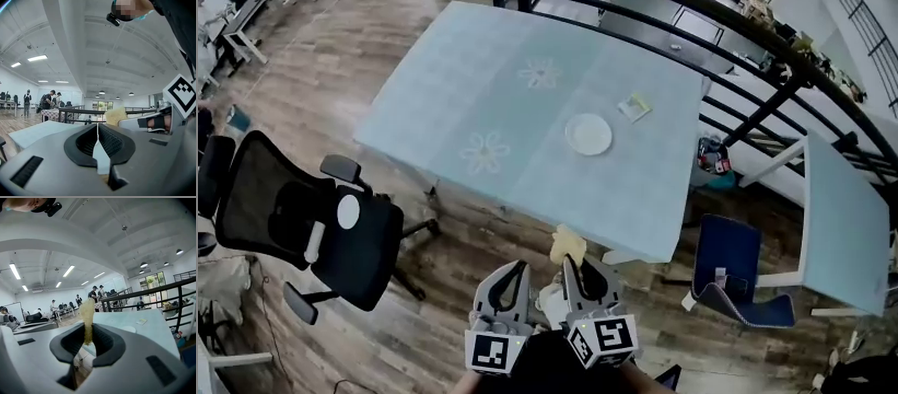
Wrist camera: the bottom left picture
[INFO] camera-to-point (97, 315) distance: 4 ft
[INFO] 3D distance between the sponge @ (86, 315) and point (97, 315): 3 ft
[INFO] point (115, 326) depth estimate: 2 ft
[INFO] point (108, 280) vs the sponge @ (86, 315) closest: The sponge @ (86, 315)
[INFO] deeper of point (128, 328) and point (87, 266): Point (87, 266)
